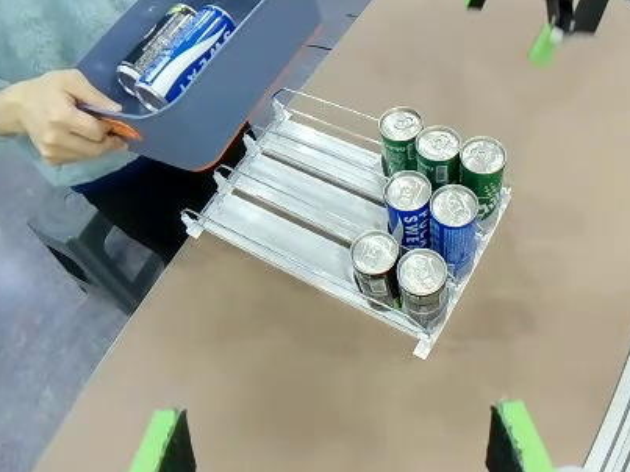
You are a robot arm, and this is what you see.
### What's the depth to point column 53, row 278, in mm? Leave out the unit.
1903

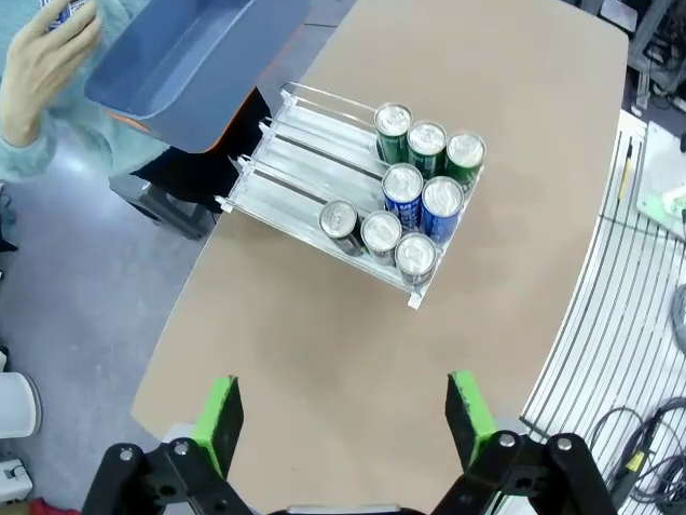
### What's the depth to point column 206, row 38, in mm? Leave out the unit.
468

